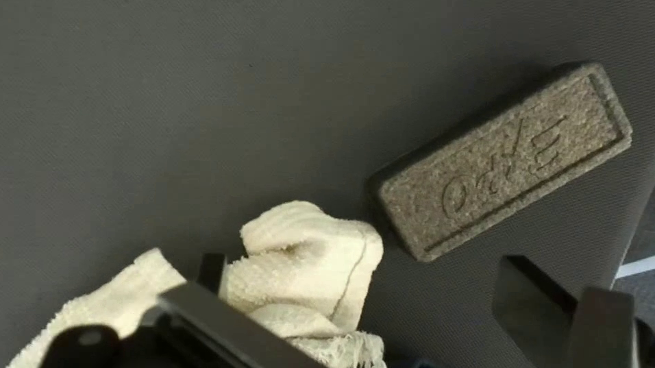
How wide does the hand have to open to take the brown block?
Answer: Approximately 5.0 cm.
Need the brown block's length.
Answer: Approximately 13.0 cm.
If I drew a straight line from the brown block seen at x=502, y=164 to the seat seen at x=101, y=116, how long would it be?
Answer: Approximately 20.4 cm.
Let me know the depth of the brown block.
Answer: Approximately 25.6 cm.
